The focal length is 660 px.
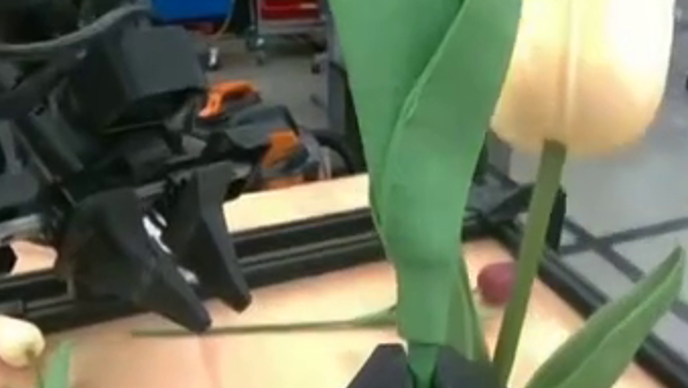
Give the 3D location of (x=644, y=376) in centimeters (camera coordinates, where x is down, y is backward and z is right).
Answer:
(13.5, -46.8, 22.3)

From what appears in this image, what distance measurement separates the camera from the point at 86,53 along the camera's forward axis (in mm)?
307

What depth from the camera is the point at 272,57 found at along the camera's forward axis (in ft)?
13.934

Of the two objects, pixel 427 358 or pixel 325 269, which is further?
pixel 325 269

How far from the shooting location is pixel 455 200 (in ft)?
0.335

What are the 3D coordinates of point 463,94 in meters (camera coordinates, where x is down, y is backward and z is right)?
(-0.015, -0.100, 0.018)

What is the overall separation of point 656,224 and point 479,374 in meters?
2.580

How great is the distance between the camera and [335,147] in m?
2.215

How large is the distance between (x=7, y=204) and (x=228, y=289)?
112mm

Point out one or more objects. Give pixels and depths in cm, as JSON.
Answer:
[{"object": "long leaf", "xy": [421, 324], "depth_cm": 10.2}]

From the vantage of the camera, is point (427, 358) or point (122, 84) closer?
point (427, 358)

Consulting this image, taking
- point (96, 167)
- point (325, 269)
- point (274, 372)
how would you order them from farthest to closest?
point (325, 269) → point (274, 372) → point (96, 167)

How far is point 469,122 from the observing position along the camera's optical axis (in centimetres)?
10.1

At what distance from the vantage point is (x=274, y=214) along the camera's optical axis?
27.15 inches

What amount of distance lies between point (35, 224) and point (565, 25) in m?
0.259

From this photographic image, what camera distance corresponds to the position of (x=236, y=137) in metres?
0.382

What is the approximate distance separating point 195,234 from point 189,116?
6.2 cm

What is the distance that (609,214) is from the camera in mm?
2474
